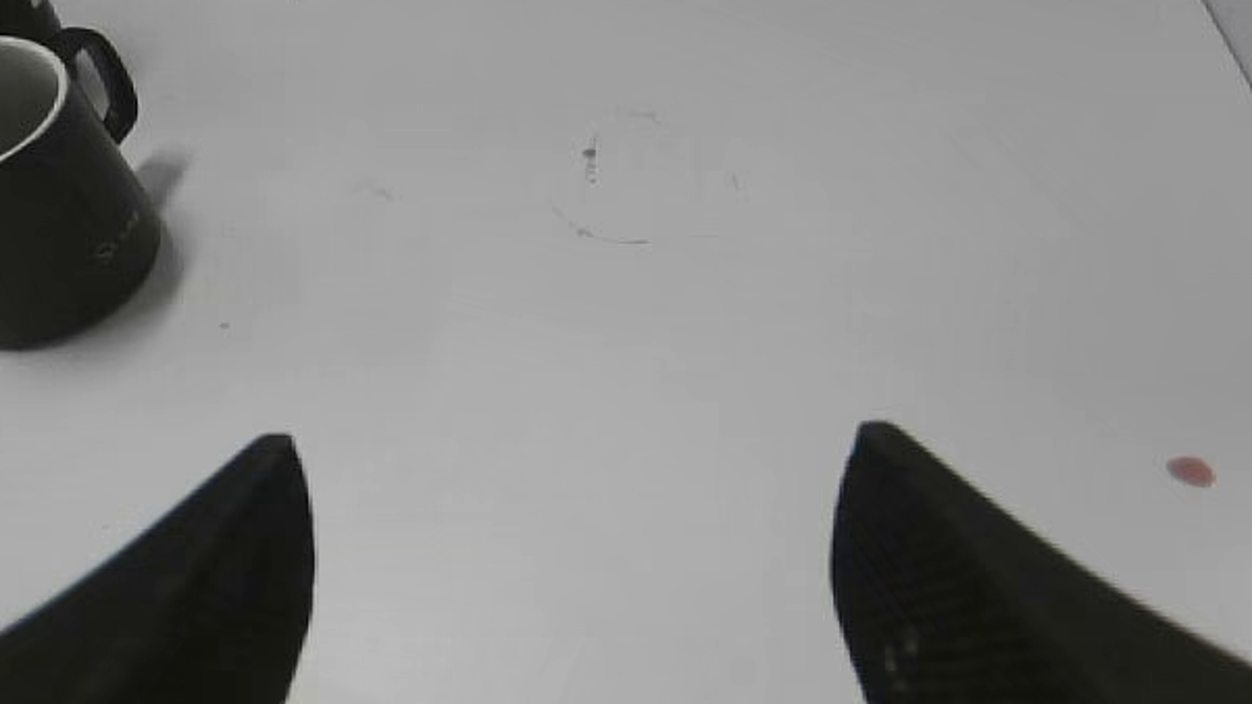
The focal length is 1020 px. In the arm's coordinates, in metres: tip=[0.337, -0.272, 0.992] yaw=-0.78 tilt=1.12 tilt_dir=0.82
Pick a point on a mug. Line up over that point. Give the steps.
Mug: at (19, 192)
Going straight down, the gripper lands: below the picture
Offset right in the picture ≈ -0.193 m
Offset up in the picture ≈ 0.198 m
Picture right, in the arm's axes = (cos(yaw), sin(yaw)) = (cos(-0.78), sin(-0.78)) = (0.711, -0.703)
Picture up, in the arm's axes = (-sin(yaw), cos(yaw)) = (0.703, 0.711)
Move = offset right * picture right + offset up * picture up = -0.193 * (0.711, -0.703) + 0.198 * (0.703, 0.711) = (0.002, 0.276) m
Target = tip + move = (0.337, -0.272) + (0.002, 0.276) = (0.339, 0.004) m
Distance to move = sqrt(0.002^2 + 0.276^2) = 0.276 m
Lined up already (within 0.02 m)? 0.276 >= 0.02, so no
